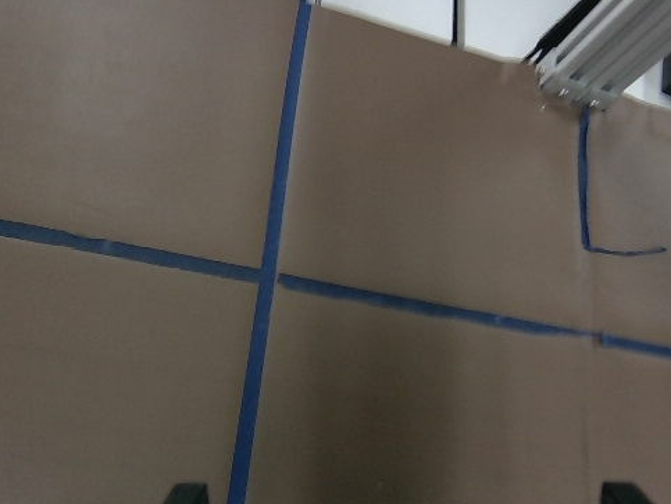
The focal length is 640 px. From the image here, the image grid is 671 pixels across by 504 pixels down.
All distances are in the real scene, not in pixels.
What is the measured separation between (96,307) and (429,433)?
21.9cm

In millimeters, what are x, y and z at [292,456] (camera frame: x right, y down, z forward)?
(-26, 122, 382)

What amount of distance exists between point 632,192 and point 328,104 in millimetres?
270

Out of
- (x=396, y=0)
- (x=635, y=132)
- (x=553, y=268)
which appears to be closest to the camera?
(x=553, y=268)

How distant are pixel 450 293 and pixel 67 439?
0.258m

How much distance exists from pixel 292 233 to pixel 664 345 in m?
0.304

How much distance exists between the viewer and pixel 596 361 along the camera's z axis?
18.43 inches

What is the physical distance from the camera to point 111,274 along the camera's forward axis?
390mm

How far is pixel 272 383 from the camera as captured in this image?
394 mm

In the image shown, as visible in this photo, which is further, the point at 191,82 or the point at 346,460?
the point at 191,82

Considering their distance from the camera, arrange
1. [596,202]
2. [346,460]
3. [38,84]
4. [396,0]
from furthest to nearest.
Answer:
[396,0]
[596,202]
[38,84]
[346,460]

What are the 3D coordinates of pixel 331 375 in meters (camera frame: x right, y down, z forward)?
(-0.003, 0.078, 0.406)

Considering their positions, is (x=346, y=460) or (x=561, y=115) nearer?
(x=346, y=460)

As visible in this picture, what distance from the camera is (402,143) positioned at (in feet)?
1.588

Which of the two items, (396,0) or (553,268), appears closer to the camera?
(553,268)

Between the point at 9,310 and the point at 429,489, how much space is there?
0.885 feet

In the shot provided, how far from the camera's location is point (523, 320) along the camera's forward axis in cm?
46.2

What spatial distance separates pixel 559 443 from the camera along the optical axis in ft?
1.428

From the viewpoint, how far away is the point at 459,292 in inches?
17.90

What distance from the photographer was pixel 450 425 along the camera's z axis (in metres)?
0.417

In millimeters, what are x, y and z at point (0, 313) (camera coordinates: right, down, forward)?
(-186, 34, 365)

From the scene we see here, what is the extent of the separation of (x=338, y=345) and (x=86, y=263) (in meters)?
0.161

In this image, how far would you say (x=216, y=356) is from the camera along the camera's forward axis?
0.390 meters
